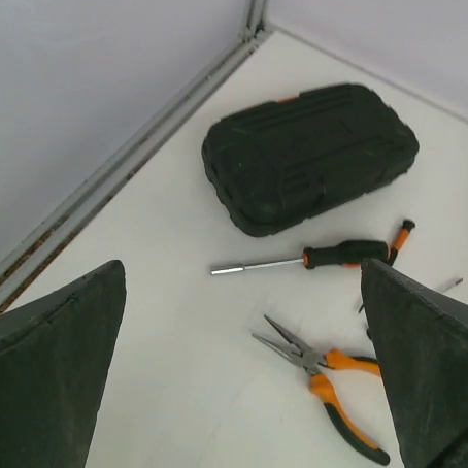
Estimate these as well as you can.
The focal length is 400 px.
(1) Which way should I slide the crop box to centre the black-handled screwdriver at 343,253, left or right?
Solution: right
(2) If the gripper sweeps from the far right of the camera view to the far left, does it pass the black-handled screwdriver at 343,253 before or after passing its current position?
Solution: before
